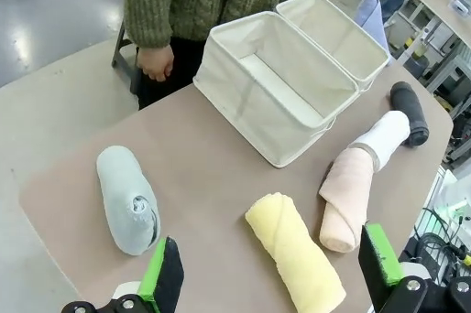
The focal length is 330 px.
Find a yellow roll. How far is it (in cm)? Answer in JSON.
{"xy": [296, 255], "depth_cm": 49.8}
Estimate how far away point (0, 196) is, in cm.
119.4
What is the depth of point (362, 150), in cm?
66.7
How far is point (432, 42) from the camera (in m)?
2.392
